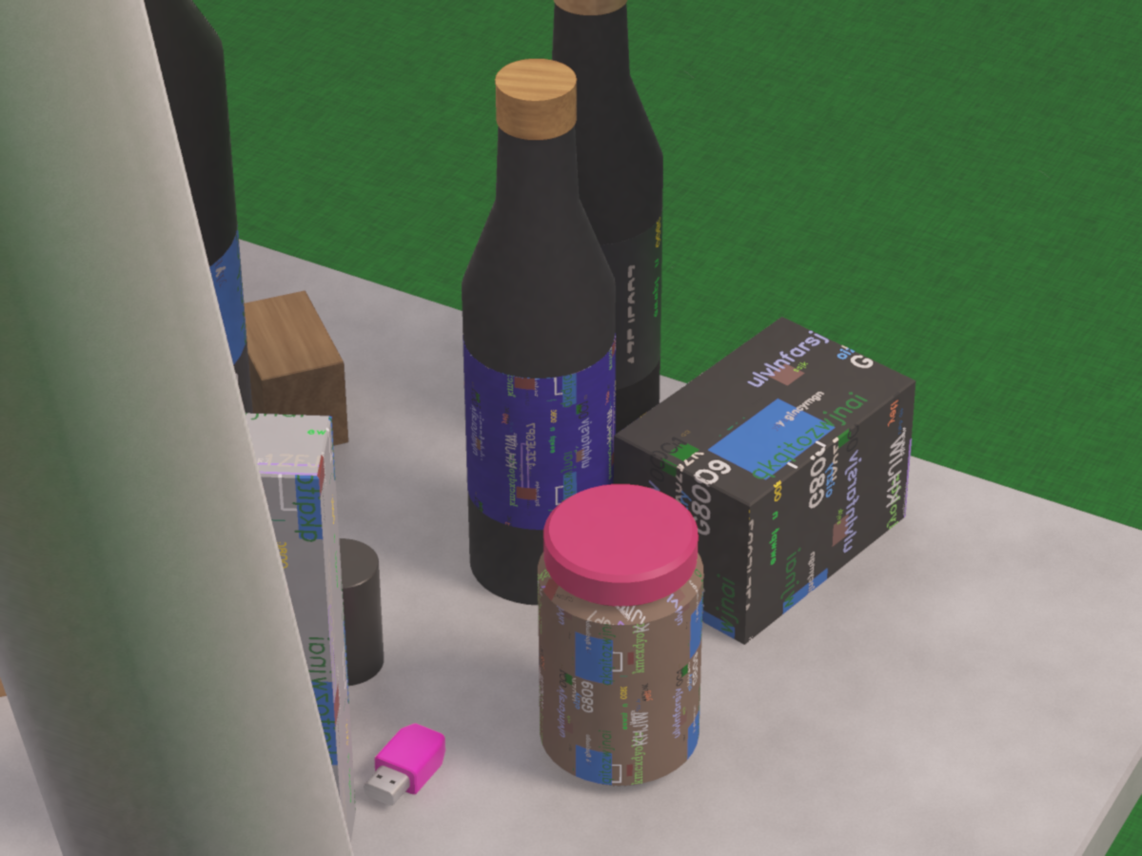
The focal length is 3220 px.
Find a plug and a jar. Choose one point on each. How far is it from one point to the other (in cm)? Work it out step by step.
Plug: at (405, 764), depth ~ 121.9 cm
Jar: at (620, 634), depth ~ 117.3 cm
Difference across the image ~ 9.6 cm
Depth difference = 121.9 - 117.3 = 4.6 cm
Total distance = sqrt(difference across the image**2 + depth difference**2) = sqrt(9.6**2 + 4.6**2) = 10.6 cm
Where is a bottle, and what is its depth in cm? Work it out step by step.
Position in the image: (534, 337)
Edges: (462, 332), (615, 332)
Span in the image = 615 - 462 = 153 px
True span ~ 5.9 cm
Depth = focal length * true span / span in the image = 3220 * 5.9 / 153 = 124.2 cm
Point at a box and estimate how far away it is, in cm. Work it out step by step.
Position in the image: (777, 467)
Edges: (713, 366), (850, 559)
Span in the image = sqrt((850 - 713)**2 + (559 - 366)**2) = 237 px
True span ~ 9.8 cm
Depth = focal length * true span / span in the image = 3220 * 9.8 / 237 = 133.1 cm
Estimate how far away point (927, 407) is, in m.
2.577
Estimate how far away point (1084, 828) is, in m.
1.208
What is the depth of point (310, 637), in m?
1.118
